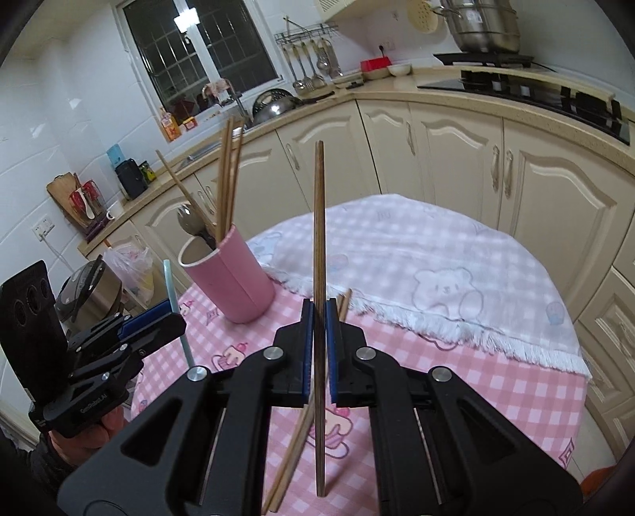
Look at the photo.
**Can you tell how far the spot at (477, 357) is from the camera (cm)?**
Depth: 16.8 centimetres.

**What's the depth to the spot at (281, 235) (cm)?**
I'd estimate 41.8 centimetres.

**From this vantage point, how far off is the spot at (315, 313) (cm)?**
I'd say 11.5 centimetres.

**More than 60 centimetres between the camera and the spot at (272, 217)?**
Yes.

